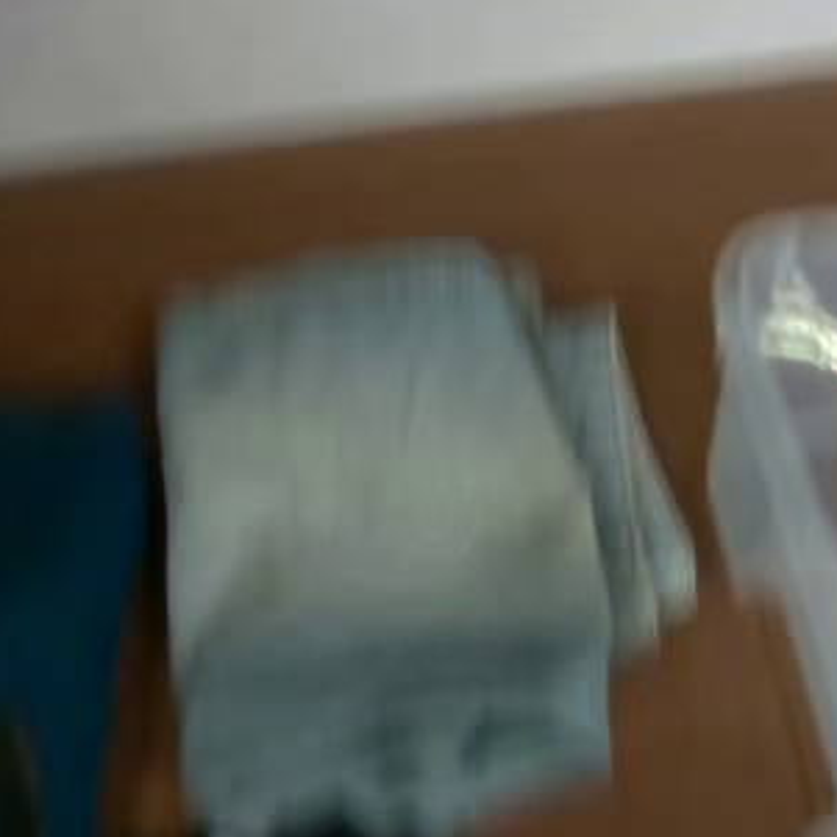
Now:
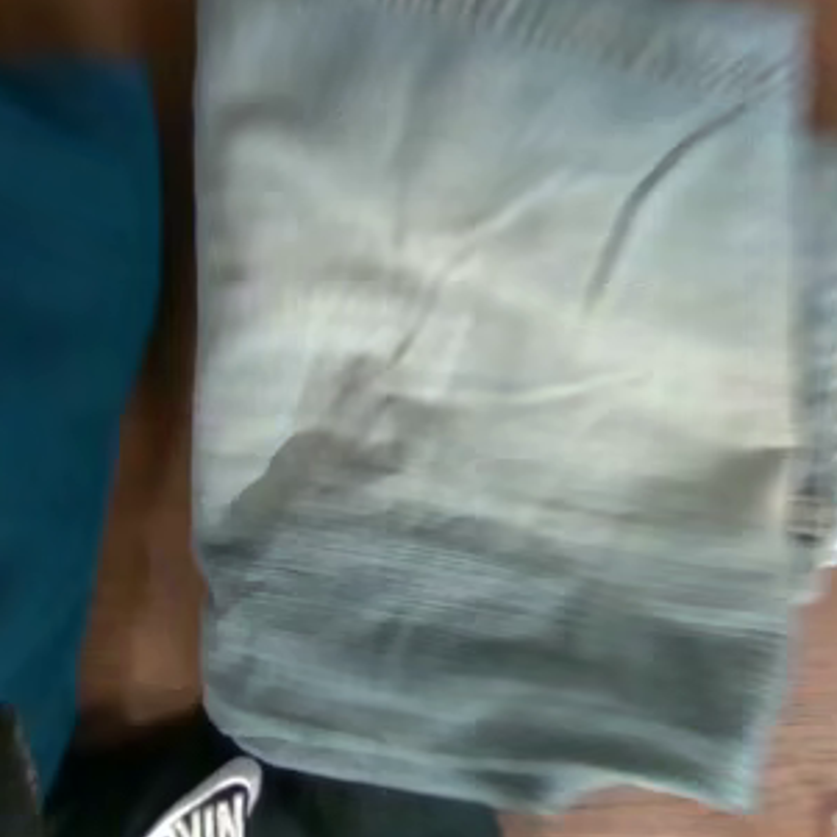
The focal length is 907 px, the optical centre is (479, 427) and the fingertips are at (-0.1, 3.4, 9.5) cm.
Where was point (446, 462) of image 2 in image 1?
[337, 564]
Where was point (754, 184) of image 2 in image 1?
[484, 344]
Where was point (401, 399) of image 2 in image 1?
[301, 530]
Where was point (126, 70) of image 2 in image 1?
[120, 390]
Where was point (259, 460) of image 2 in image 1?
[213, 595]
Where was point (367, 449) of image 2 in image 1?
[282, 570]
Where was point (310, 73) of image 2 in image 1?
[215, 359]
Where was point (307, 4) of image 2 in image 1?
[209, 325]
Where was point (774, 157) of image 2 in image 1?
[492, 326]
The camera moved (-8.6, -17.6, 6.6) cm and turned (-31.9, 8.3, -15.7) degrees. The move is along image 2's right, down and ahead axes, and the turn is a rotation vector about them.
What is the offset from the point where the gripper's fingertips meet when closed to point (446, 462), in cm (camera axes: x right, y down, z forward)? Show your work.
In image 1: (337, 564)
Lens distortion: small
Corrected for the turn = (337, 564) rotated by (31.9, -8.3, 15.7) degrees = (217, -35)
Disparity in y = -35 - 462 = -497 px
Pixels from centre = -35 - 427 = -462 px
Depth = (focal length * move down - pixels from centre * move ahead) / disparity = (907 * (-17.6) - (-462) * 6.6) / (-497) = (-15963.2 - (-3049.2)) / (-497) = -12914 / (-497) = 26.0 cm
Right of the camera = (x - centre x) * depth / focal length = (446 - 479) * 26.0 / 907 = -0.9 cm
Down from the camera = (y - centre y) * depth / focal length = (462 - 427) * 26.0 / 907 = 1.0 cm
Offset = (right, down, depth) - fingertips = (-0.9, 1.0, 26.0) - (-0.1, 3.4, 9.5) = (-0.8, -2.4, 16.5) cm
Between the fingers? no
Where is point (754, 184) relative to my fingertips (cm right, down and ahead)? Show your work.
In image 1: (484, 344)
Lens distortion: small
Corrected for the turn = (484, 344) rotated by (31.9, -8.3, 15.7) degrees = (446, -271)
Disparity in y = -271 - 184 = -455 px
Pixels from centre = -271 - 427 = -698 px
Depth = (focal length * move down - pixels from centre * move ahead) / disparity = (907 * (-17.6) - (-698) * 6.6) / (-455) = (-15963.2 - (-4606.8)) / (-455) = -11356.4 / (-455) = 25.0 cm
Right of the camera = (x - centre x) * depth / focal length = (754 - 479) * 25.0 / 907 = 7.6 cm
Down from the camera = (y - centre y) * depth / focal length = (184 - 427) * 25.0 / 907 = -6.7 cm
Offset = (right, down, depth) - fingertips = (7.6, -6.7, 25.0) - (-0.1, 3.4, 9.5) = (7.7, -10.1, 15.5) cm
Between the fingers? no
